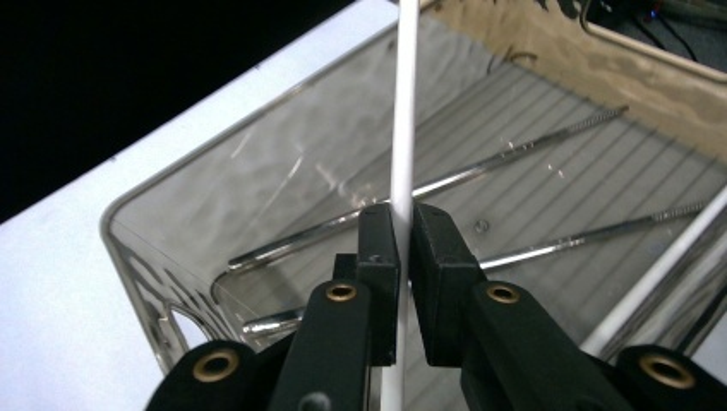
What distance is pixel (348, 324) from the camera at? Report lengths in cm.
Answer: approx. 6.1 centimetres
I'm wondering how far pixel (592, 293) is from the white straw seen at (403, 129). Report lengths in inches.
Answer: approx. 5.1 inches
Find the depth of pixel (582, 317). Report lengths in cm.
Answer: approx. 16.2 centimetres
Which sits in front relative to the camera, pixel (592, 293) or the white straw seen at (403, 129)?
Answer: the white straw seen at (403, 129)
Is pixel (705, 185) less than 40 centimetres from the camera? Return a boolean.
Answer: true
